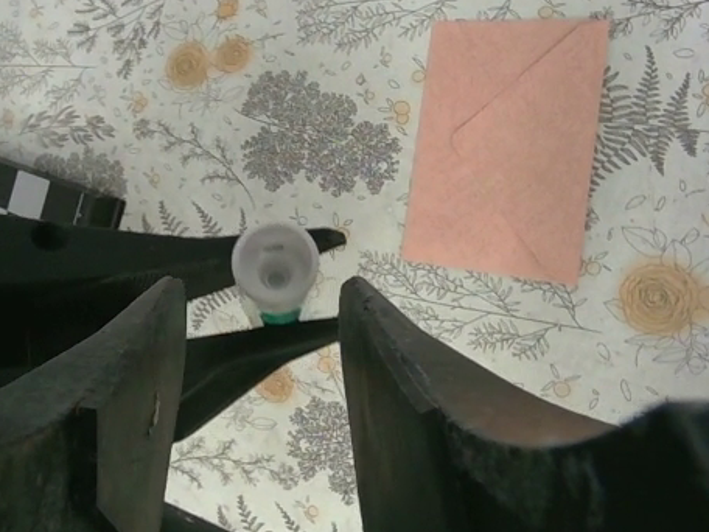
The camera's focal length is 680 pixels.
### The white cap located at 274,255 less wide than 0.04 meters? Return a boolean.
true

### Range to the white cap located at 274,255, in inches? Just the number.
6.2

